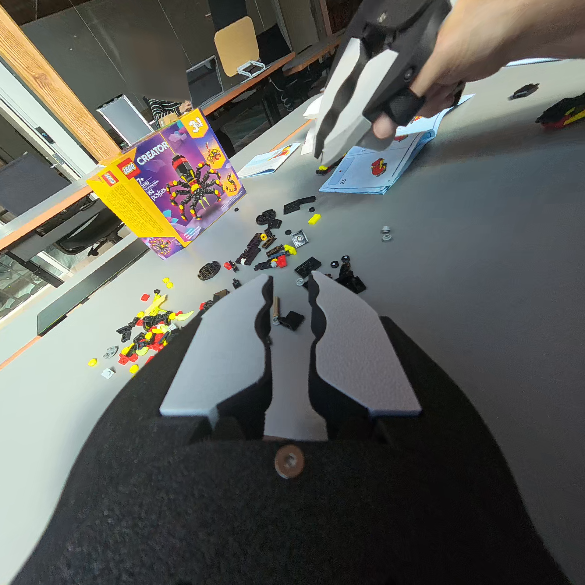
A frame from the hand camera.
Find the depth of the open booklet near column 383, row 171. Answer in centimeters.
about 30.5 centimeters
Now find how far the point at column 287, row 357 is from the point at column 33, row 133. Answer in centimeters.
about 403.2 centimeters
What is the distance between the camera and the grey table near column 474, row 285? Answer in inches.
about 6.9 inches
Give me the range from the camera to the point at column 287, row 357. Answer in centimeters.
about 19.3 centimeters
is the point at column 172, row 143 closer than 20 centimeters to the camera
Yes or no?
no
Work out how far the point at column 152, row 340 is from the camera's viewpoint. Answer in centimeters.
about 26.2 centimeters
